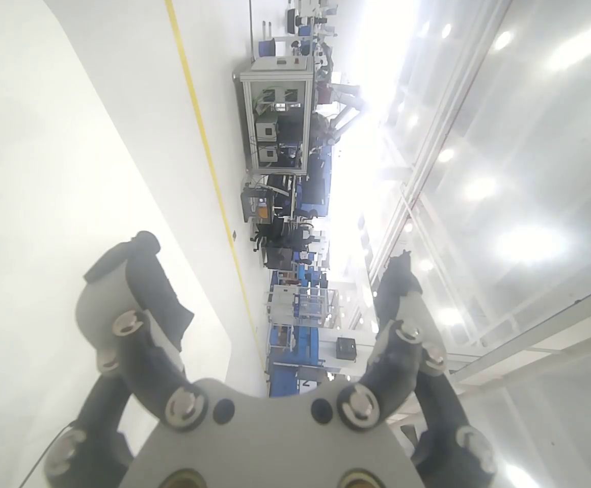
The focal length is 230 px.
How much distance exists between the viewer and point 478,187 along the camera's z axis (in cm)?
444.8

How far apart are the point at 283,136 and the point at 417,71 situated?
189.10 inches

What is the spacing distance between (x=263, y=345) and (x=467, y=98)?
21.841ft

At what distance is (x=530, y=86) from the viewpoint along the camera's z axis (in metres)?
3.701

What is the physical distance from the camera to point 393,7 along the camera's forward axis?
5183 millimetres

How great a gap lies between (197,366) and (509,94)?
568.8 cm

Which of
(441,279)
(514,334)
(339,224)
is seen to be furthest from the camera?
(339,224)

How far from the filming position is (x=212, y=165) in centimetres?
218.8

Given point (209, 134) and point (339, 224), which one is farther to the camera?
point (339, 224)

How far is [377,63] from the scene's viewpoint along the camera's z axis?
5777mm

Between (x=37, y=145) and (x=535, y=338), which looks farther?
(x=535, y=338)

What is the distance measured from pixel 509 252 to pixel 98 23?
17.360 ft

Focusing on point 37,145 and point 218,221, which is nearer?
point 37,145

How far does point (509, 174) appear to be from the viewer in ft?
12.905

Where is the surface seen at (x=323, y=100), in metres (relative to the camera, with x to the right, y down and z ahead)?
(0.347, -1.915, 3.129)

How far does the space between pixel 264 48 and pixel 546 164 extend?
172.07 inches

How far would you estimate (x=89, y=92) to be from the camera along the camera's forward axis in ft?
0.842

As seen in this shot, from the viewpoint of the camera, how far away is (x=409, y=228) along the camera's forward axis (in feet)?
20.306

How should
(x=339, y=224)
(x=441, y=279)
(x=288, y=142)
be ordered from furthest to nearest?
(x=339, y=224), (x=441, y=279), (x=288, y=142)

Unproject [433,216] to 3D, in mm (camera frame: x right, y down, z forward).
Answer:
(3106, -617, 5494)

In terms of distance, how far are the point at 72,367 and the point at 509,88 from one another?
5.852m

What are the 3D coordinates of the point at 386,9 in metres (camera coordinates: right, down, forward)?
(1.921, -5.015, 5.190)

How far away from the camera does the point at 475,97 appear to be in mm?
4564
